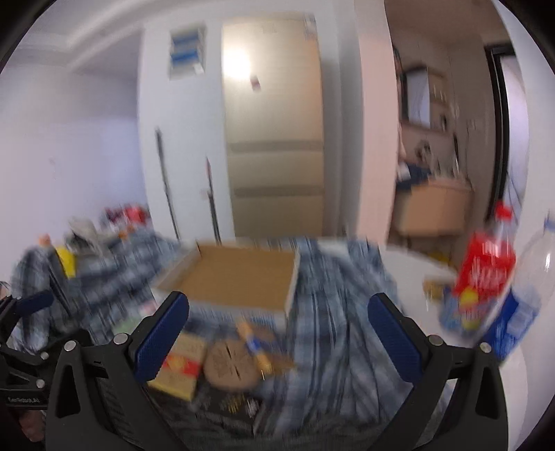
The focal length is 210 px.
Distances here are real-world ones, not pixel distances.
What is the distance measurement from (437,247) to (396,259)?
1.986m

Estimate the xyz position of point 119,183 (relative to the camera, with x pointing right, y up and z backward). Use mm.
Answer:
(-2416, 746, -2578)

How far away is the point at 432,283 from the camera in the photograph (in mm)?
330

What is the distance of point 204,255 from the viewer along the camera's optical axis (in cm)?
48.5

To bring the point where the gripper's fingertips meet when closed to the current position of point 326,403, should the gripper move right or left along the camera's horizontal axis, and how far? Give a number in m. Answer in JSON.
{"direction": "right", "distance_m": 0.057}

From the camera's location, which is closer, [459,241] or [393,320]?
[393,320]

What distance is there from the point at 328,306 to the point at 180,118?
5.693 feet

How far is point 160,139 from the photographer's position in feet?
4.883

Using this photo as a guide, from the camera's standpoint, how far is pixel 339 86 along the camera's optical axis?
1.328 metres

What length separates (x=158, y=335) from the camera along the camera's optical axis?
7.2 centimetres

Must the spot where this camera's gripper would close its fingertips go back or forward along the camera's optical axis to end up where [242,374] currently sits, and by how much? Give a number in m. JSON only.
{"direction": "forward", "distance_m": 0.084}

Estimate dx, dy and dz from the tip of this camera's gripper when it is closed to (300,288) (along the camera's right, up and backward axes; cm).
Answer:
(4.4, -7.0, -26.2)

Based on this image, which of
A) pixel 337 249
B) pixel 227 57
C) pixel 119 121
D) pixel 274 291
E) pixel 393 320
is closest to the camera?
pixel 393 320

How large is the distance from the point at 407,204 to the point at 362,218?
0.339 metres

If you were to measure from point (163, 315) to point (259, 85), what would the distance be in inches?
45.52

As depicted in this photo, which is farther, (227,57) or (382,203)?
(382,203)

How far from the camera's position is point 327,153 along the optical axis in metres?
1.557

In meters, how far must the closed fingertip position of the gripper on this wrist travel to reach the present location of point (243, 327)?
0.153

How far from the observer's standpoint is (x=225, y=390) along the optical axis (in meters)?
0.189

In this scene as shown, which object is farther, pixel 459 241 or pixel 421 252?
pixel 421 252

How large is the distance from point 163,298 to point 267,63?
1146 mm

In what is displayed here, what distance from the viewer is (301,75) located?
892 millimetres

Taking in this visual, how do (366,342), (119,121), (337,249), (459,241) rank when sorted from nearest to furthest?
(366,342) < (337,249) < (459,241) < (119,121)

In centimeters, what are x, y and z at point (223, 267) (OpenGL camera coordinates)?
(-11.5, -7.8, -44.7)

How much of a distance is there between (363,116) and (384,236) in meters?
0.810

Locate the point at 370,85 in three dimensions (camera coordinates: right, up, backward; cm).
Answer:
(55.4, 86.0, -94.4)

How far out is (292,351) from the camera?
26.2 cm
